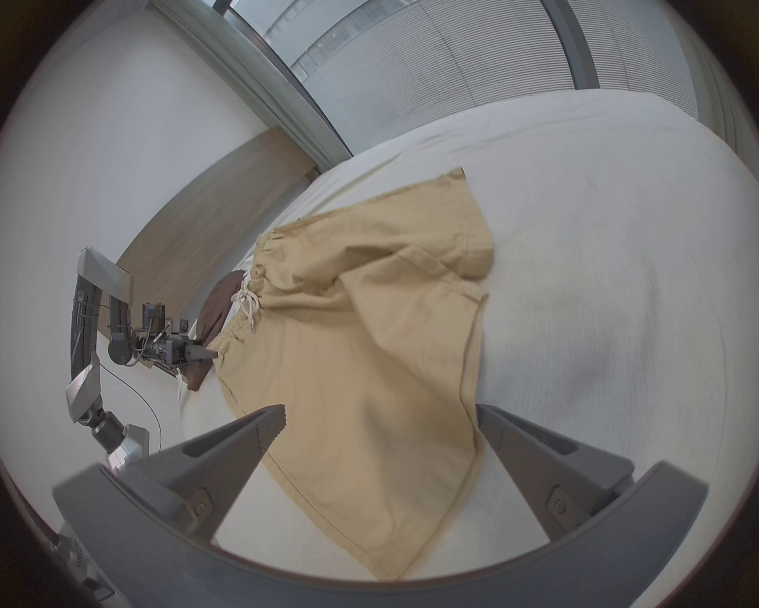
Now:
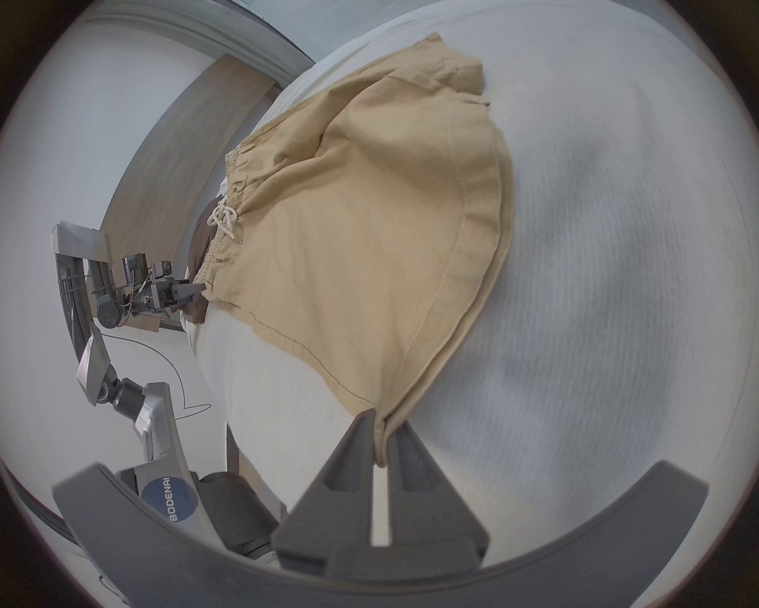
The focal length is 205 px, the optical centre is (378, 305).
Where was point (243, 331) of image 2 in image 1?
hidden
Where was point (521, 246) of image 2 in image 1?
[473, 484]
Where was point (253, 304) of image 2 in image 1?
hidden
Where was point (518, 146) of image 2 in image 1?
[504, 373]
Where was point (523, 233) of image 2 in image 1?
[479, 473]
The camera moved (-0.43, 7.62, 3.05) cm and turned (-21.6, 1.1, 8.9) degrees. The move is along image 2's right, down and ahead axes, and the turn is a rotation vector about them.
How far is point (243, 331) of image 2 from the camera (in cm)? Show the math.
In image 1: hidden, so can't triangulate
Depth ~ 23.3 cm
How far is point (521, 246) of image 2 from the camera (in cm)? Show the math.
In image 1: (473, 484)
Lens distortion: too large to triangulate
Depth ~ 7.9 cm
